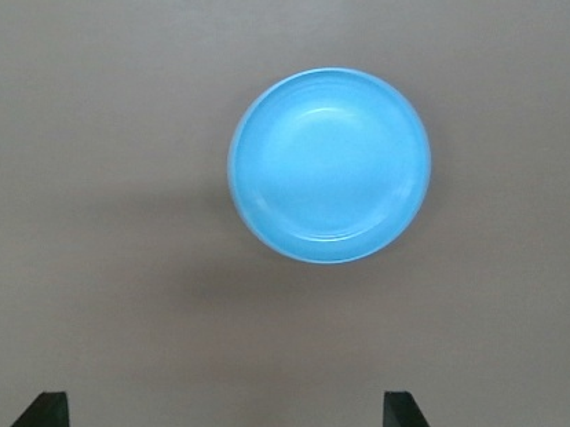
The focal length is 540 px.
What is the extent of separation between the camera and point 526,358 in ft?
2.032

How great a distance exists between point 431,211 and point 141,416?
0.406 metres

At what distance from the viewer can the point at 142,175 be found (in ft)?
1.810

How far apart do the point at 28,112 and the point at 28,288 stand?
0.635ft

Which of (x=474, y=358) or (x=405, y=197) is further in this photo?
(x=474, y=358)

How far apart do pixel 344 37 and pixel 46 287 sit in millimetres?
415

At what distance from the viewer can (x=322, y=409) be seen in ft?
2.055

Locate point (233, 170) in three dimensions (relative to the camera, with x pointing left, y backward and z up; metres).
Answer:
(0.052, -0.530, 0.043)

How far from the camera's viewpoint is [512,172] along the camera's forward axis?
56.5 centimetres

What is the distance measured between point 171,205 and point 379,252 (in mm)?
228

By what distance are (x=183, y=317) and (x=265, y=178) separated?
182 millimetres

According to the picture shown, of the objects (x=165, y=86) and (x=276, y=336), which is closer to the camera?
(x=165, y=86)

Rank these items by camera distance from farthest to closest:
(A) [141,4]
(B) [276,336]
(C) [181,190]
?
(B) [276,336], (C) [181,190], (A) [141,4]

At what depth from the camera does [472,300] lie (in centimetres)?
60.0

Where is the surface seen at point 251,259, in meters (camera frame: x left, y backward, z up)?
(0.037, -0.579, -0.050)

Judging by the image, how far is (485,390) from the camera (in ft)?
2.058

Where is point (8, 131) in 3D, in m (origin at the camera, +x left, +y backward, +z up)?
(0.286, -0.535, 0.085)

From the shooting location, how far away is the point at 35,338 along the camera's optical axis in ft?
1.943

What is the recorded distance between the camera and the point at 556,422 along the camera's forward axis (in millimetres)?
641

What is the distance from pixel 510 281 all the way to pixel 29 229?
52.5 centimetres

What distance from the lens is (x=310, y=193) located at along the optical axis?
557mm

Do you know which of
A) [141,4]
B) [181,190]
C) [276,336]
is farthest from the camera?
[276,336]

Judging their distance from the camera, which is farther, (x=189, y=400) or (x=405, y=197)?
(x=189, y=400)
